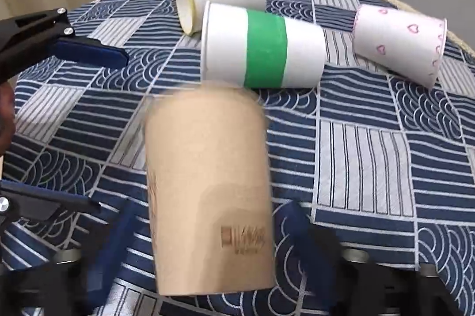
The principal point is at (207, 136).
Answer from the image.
Q1. Locate the brown paper cup in 3D relative to the camera. Output x, y, z in centimetres, where the axes are x right, y down, z forward.
A1. [-0.1, 0.1, 10.2]

